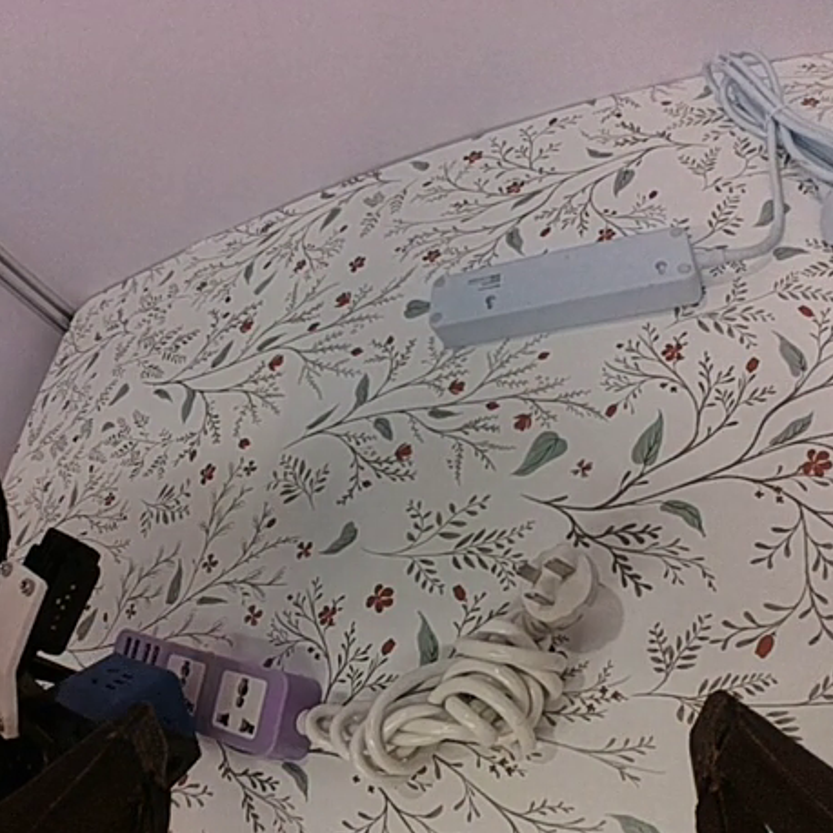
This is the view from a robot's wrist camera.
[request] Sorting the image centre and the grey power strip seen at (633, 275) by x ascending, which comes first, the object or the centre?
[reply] the centre
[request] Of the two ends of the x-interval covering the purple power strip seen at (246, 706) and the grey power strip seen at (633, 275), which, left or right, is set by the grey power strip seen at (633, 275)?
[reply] right
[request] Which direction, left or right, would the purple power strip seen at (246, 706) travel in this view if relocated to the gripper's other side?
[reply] right
